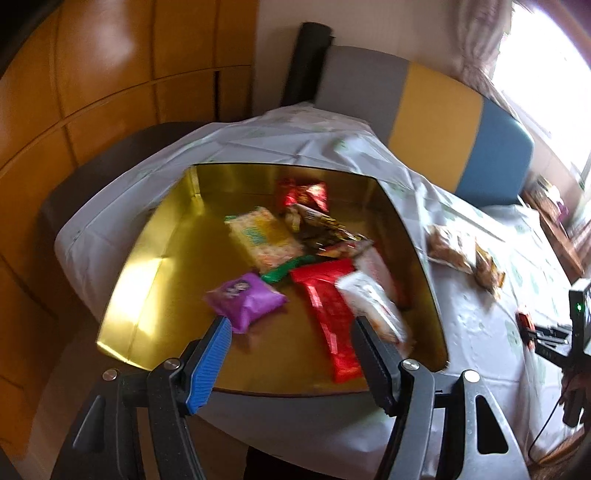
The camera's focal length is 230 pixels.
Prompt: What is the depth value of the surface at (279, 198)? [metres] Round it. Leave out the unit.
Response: 0.31

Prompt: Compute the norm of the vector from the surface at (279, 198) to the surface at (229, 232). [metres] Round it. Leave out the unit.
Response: 0.09

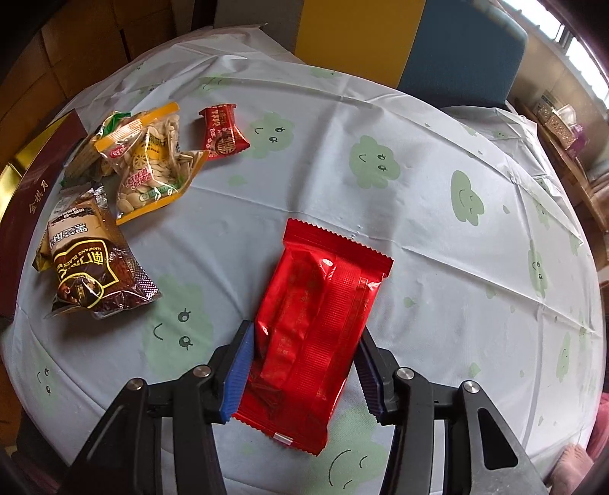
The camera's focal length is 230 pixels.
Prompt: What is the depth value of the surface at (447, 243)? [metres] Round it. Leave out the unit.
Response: 0.15

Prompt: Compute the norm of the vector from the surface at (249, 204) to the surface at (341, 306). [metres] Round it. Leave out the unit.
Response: 0.09

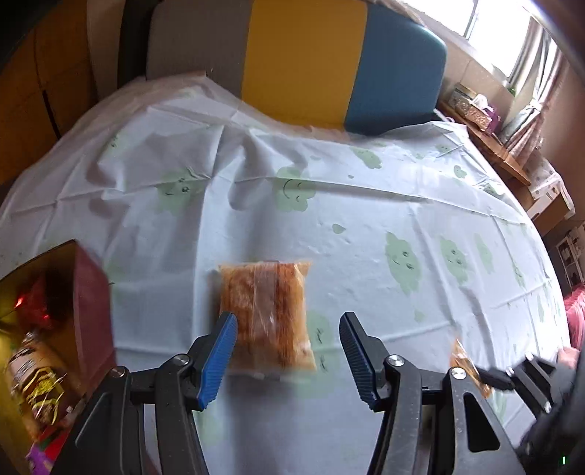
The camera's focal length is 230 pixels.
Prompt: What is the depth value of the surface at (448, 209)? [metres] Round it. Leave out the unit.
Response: 0.28

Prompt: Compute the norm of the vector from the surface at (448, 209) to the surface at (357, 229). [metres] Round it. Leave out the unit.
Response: 0.19

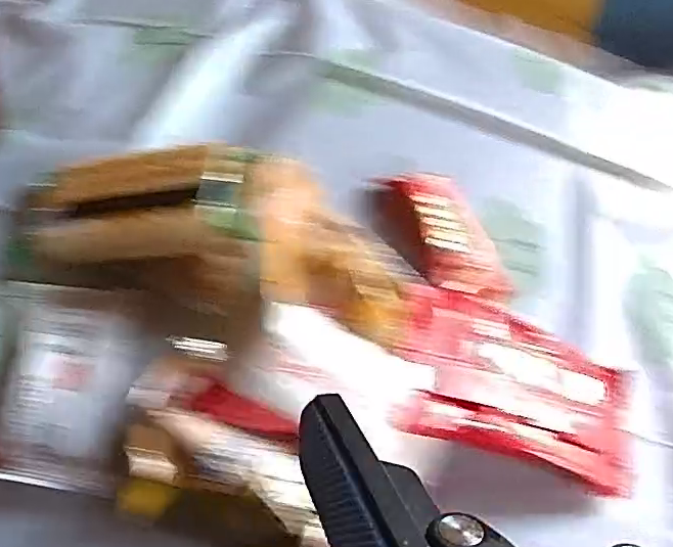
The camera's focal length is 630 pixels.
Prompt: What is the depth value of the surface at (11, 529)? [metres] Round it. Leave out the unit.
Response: 0.18

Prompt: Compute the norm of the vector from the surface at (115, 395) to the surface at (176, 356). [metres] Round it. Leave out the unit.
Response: 0.03

